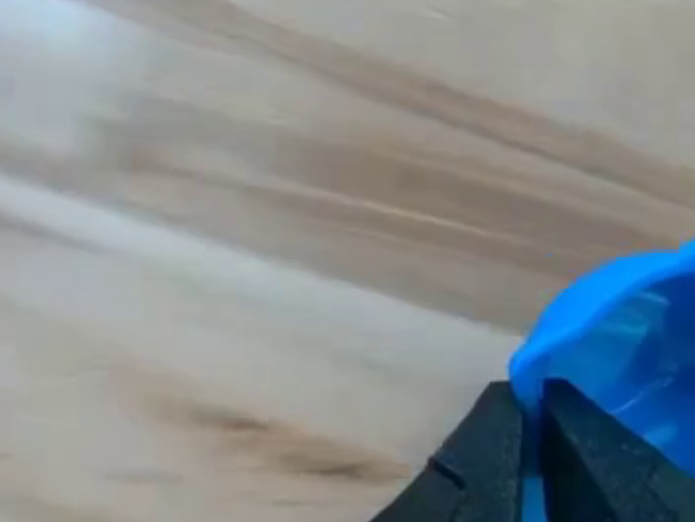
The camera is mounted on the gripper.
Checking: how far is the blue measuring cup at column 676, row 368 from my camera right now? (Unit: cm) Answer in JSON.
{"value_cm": 12.0}
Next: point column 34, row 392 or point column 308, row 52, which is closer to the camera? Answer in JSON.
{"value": "point column 308, row 52"}
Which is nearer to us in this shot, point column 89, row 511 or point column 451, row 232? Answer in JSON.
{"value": "point column 451, row 232"}
